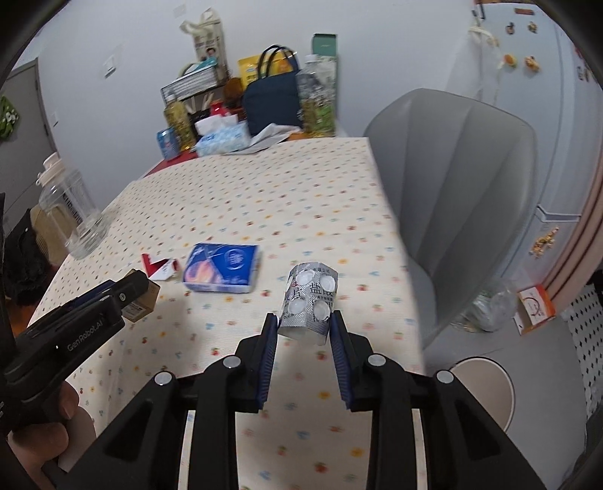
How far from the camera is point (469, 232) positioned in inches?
15.51

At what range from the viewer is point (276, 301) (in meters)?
0.209

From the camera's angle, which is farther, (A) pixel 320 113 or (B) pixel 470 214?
(A) pixel 320 113

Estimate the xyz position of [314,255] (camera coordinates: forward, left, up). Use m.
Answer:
(0.245, -0.014, 0.003)

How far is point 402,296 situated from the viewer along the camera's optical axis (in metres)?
0.196

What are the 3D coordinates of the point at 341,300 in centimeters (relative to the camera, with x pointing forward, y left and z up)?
(20.1, -3.5, -3.7)

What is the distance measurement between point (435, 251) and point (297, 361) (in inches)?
20.23

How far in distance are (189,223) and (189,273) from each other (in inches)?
5.64

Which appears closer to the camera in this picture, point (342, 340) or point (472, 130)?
point (342, 340)

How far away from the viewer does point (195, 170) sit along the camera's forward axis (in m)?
0.497

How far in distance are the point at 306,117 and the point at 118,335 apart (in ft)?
1.955

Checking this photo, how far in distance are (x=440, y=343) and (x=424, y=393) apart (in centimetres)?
98.9

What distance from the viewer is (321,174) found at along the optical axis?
1.247ft

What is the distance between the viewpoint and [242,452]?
11.6 cm

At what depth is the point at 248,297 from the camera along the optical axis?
8.49 inches

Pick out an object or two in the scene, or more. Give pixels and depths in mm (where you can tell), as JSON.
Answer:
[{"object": "fridge", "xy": [558, 113]}, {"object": "grey chair", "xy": [456, 189], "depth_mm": 425}, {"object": "clear plastic bag", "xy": [486, 307]}, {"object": "box", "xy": [141, 300], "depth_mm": 152}, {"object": "silver blister pack", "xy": [311, 302], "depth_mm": 122}, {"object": "round beige bin", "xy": [486, 388]}]

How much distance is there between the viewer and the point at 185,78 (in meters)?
0.605

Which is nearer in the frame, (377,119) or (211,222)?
(211,222)
